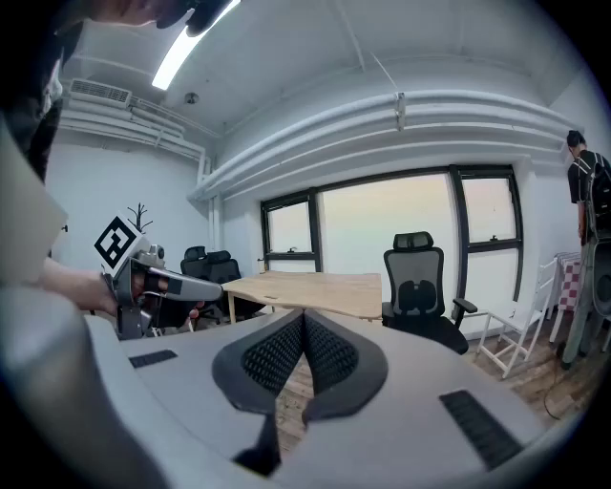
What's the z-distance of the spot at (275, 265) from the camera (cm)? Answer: 220.9
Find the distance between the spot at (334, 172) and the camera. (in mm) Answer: 1382
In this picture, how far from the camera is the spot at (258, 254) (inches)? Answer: 86.2
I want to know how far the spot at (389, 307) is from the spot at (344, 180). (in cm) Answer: 140.0
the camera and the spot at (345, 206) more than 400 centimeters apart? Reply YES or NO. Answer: NO
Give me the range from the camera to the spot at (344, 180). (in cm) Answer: 161.6
